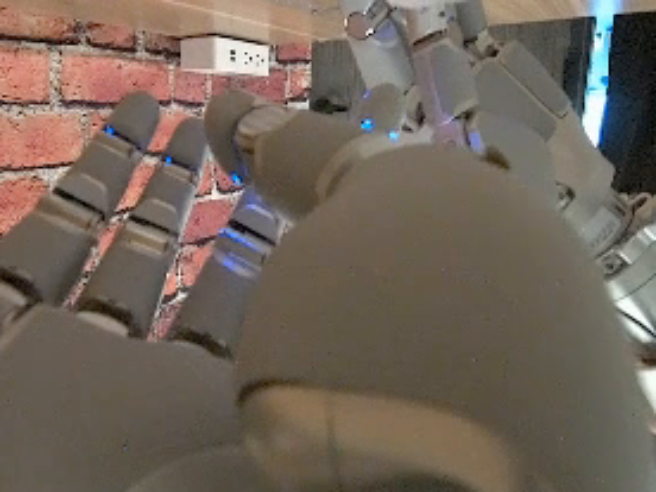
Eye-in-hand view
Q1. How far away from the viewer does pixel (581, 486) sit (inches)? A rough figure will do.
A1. 2 in

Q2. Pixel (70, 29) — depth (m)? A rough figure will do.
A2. 0.58 m

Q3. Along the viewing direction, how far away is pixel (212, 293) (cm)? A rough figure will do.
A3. 11 cm

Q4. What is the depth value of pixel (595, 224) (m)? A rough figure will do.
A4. 0.27 m

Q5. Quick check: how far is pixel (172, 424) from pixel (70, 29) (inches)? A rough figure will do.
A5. 26 in

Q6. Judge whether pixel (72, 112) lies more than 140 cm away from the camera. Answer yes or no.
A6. no

